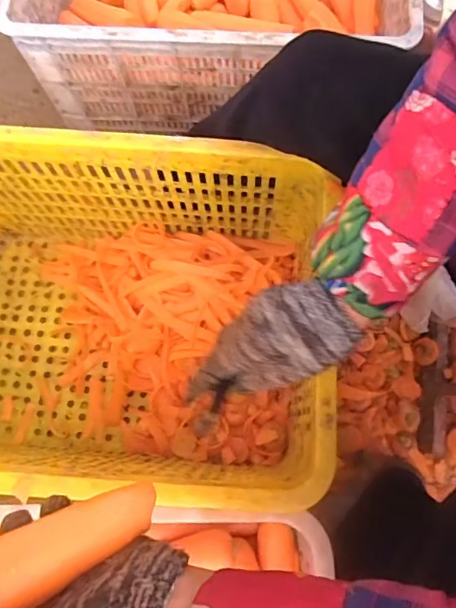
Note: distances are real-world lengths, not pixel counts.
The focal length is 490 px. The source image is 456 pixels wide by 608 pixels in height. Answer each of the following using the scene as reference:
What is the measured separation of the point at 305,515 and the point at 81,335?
0.46 m

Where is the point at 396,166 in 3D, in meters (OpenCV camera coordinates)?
(0.111, -0.092, 0.315)

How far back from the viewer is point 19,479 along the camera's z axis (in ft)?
1.48

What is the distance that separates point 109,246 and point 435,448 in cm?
56.3

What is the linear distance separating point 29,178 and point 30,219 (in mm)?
151

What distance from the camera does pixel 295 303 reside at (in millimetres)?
362

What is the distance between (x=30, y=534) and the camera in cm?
28.3

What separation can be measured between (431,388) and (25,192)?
0.63 m

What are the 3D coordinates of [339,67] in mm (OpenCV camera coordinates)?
(98, -207, 415)

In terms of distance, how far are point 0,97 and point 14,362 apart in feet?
1.60

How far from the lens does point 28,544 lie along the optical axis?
10.99 inches

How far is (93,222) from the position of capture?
0.74 meters

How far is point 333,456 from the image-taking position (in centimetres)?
44.4

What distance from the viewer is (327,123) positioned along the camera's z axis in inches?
17.84

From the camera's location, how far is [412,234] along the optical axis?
31.9 cm

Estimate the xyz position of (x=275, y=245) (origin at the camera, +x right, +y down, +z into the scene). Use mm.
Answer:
(75, -93, 748)

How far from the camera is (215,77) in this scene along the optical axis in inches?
26.41

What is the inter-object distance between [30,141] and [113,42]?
0.18 m
